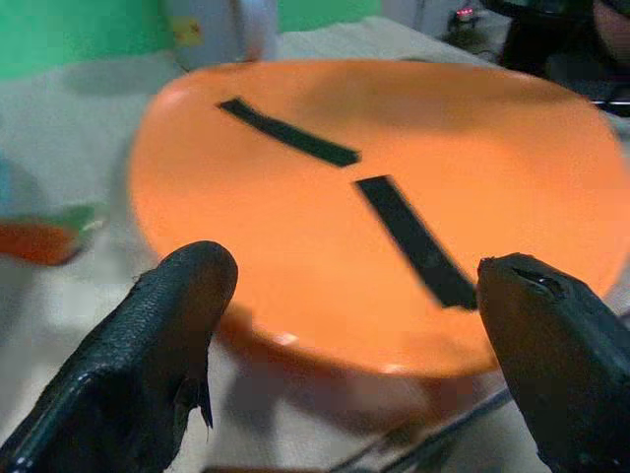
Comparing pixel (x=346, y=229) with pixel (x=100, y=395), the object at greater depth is pixel (x=346, y=229).
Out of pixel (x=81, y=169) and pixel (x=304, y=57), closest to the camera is pixel (x=81, y=169).
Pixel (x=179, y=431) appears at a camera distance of 0.072 metres.
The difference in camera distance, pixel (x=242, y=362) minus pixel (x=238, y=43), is -0.124 metres.
